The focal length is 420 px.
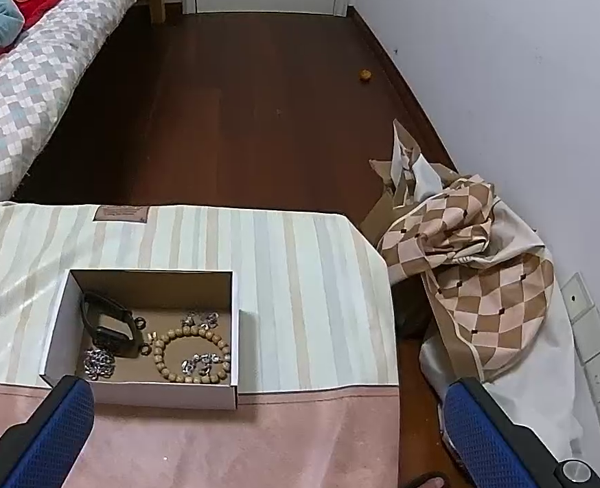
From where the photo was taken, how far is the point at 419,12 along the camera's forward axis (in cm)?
138.4

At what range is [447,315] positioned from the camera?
73.1 cm

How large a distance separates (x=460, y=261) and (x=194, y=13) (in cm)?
206.3

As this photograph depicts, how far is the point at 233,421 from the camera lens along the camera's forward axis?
1.251 ft

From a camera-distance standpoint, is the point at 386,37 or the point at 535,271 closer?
the point at 535,271

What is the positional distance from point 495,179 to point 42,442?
1.167 metres

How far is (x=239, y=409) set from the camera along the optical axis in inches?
15.37

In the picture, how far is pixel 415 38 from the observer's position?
1461mm

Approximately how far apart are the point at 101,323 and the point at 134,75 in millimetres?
1496

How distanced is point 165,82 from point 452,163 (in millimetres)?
1133

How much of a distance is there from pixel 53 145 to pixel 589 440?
5.665 ft

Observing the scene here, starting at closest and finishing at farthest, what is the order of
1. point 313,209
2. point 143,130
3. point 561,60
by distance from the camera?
point 561,60 < point 313,209 < point 143,130

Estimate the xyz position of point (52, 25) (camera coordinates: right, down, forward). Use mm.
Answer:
(-639, -590, 870)

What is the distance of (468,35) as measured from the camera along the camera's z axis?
1088 millimetres

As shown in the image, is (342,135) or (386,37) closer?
(342,135)

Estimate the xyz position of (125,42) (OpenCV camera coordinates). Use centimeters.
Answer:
(-84.9, -101.5, 180.9)

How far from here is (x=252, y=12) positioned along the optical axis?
214.4 centimetres

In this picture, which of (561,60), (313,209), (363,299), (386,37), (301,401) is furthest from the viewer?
(386,37)

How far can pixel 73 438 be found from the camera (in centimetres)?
8.9

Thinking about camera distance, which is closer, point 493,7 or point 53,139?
point 493,7

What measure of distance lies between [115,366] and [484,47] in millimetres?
1165

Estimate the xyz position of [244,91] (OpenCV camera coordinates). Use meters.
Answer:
(-0.208, -0.593, 1.567)

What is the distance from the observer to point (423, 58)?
1.418 meters
